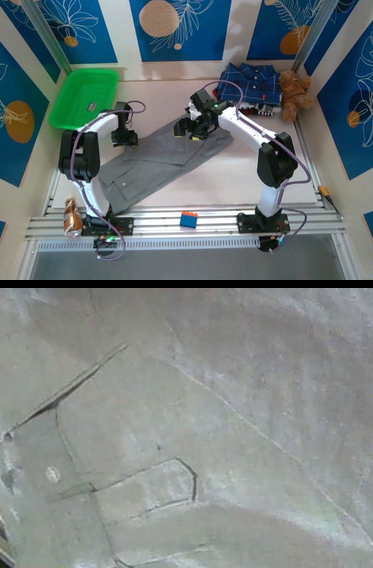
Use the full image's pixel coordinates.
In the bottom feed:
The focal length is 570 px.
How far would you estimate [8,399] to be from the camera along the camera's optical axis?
42.9cm

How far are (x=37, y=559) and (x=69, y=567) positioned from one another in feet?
0.14

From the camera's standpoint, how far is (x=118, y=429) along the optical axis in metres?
0.34

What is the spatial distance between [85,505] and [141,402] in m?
0.11

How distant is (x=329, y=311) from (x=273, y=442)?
68mm

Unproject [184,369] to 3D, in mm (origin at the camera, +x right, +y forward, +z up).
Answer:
(0, 286, 30)

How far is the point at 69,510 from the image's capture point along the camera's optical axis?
0.41m

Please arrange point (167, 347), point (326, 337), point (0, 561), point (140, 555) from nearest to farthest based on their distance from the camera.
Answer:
point (326, 337) → point (167, 347) → point (140, 555) → point (0, 561)

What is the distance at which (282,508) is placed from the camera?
0.872ft

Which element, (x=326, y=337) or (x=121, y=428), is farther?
(x=121, y=428)

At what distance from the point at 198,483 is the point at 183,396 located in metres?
0.05

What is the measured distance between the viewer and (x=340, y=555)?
0.25m

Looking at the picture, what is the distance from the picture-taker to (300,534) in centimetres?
26.3

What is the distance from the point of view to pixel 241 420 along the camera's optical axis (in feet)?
0.88

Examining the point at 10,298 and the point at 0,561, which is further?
the point at 0,561

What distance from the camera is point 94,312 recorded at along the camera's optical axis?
0.33 metres

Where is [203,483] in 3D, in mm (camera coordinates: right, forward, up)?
(9, 302, -29)

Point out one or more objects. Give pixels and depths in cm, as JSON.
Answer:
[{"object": "grey cloth", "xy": [370, 297], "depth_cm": 20.3}]
